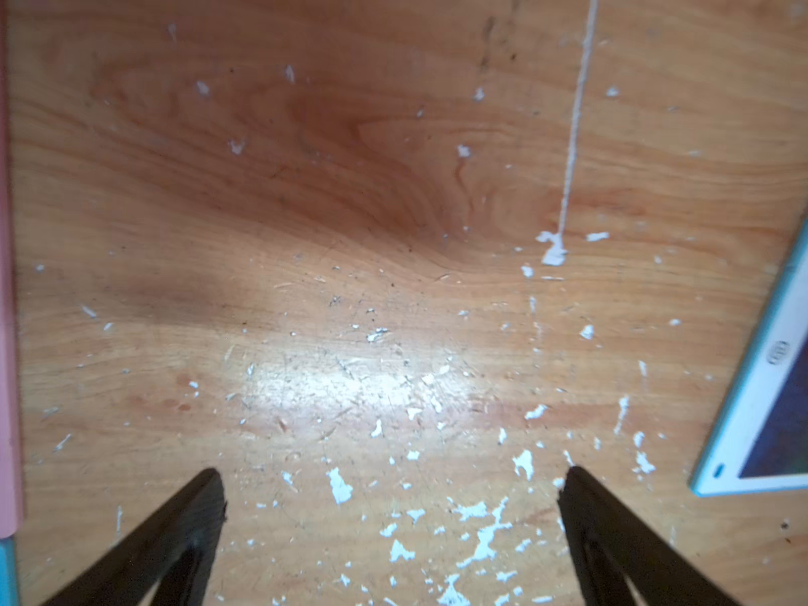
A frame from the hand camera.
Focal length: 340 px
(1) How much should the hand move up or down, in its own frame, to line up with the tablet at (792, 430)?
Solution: down: 7.9 centimeters
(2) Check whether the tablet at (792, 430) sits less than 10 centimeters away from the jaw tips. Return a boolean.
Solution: false
